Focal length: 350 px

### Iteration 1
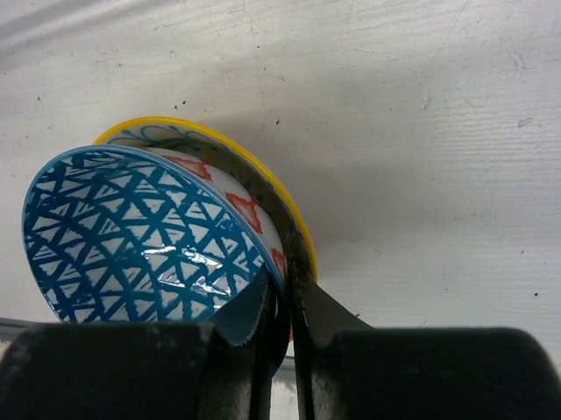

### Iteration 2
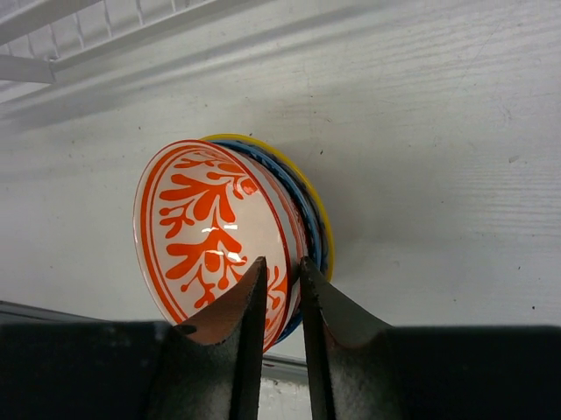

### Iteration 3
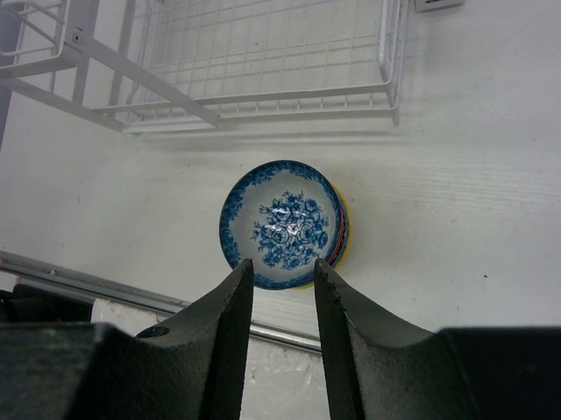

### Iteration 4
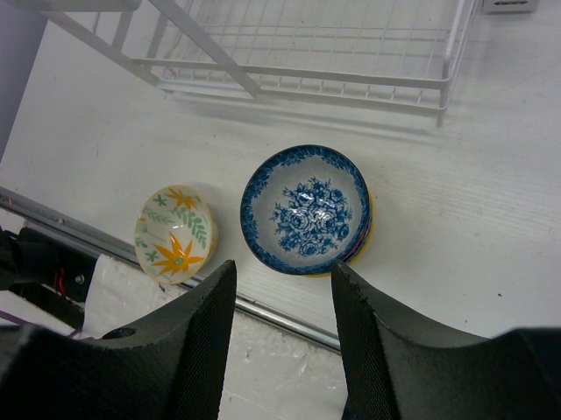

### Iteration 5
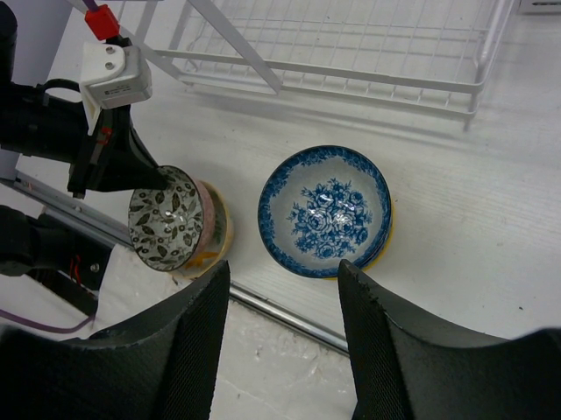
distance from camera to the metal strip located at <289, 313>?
15.7 inches
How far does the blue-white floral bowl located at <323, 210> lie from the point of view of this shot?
13.1 inches
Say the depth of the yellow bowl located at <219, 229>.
15.1 inches
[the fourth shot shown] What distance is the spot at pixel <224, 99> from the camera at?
18.8 inches
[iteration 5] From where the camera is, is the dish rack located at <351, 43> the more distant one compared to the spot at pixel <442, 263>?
yes
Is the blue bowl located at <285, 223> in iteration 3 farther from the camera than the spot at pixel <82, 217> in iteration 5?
no
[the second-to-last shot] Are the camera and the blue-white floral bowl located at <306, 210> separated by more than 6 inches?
yes
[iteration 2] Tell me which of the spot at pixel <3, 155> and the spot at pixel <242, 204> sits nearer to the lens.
the spot at pixel <242, 204>
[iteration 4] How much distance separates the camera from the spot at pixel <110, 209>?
20.9 inches
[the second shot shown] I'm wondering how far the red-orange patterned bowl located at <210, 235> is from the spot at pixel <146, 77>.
5.5 inches
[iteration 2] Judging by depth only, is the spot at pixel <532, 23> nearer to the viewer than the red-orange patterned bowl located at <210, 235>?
yes
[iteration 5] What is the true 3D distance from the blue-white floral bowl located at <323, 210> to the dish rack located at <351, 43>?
8.8 inches
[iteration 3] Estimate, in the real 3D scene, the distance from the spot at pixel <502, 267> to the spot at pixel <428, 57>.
9.2 inches
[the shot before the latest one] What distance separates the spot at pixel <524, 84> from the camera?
13.2 inches
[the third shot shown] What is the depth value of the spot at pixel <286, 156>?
16.8 inches
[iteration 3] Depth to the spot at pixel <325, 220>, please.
13.0 inches
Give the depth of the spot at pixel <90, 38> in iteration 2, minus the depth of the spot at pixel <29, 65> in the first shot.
3.0 inches
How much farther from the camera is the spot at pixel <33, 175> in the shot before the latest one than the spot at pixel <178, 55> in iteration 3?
4.1 inches
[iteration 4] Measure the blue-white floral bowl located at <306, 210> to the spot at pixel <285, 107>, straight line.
6.6 inches
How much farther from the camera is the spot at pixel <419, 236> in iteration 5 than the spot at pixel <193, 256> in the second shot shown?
5.5 inches
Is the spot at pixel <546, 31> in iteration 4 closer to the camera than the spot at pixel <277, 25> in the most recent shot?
yes
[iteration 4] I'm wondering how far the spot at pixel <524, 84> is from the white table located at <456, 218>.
5.8 inches
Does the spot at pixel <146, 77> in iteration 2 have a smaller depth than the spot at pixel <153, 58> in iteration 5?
yes
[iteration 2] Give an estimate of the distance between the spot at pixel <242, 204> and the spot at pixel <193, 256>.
1.8 inches
